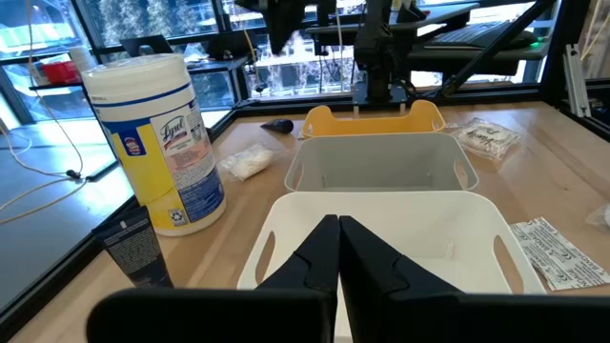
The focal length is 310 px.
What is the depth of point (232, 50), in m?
2.28
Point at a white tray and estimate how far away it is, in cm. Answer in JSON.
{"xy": [441, 227], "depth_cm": 28.9}
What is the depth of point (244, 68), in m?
2.27
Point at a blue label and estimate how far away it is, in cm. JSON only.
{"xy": [202, 195], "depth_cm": 39.4}
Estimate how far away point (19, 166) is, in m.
2.95
